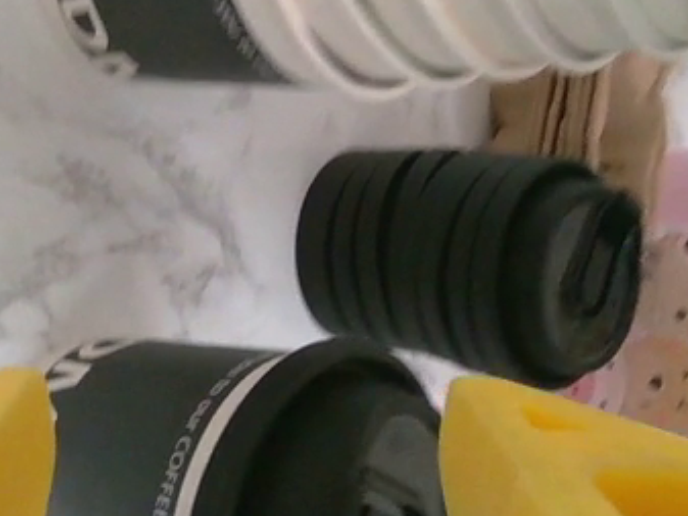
Question: Estimate the distance from the camera to the surface at (619, 404). Answer in centimetres.
Answer: approx. 47.8 cm

Question: Is the surface at (105, 213) nearer the camera than the surface at (243, 472) is? (Y/N)
Answer: N

Question: How far is the surface at (376, 274) located from the surface at (619, 404)? Answer in centimetres.
Answer: approx. 22.3 cm

